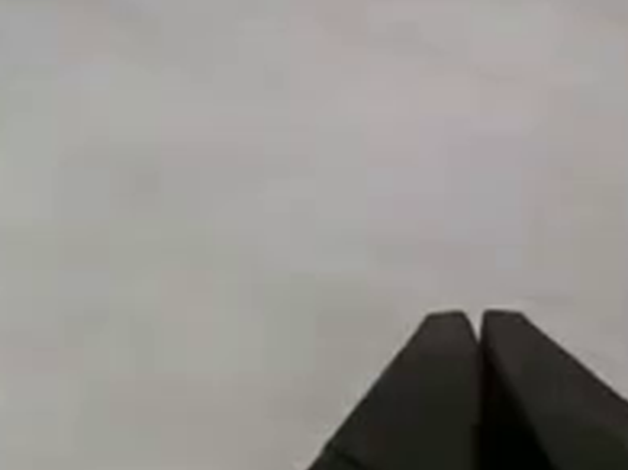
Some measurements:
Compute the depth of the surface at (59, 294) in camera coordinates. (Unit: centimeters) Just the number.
23.5
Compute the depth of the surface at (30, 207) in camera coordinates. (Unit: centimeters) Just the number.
23.5
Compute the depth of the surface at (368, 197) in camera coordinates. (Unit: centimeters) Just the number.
23.2
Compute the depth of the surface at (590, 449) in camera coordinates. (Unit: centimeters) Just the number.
7.5
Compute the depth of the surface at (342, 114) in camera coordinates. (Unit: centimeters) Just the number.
23.2
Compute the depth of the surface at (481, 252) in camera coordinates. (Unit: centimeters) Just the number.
23.2
